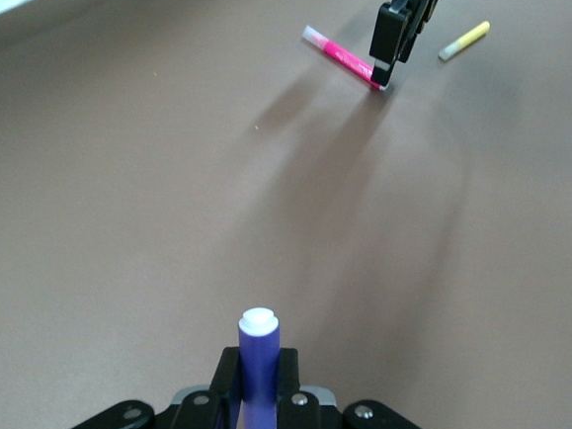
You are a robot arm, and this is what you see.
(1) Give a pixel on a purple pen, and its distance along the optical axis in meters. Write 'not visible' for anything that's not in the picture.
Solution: (256, 377), 0.15 m
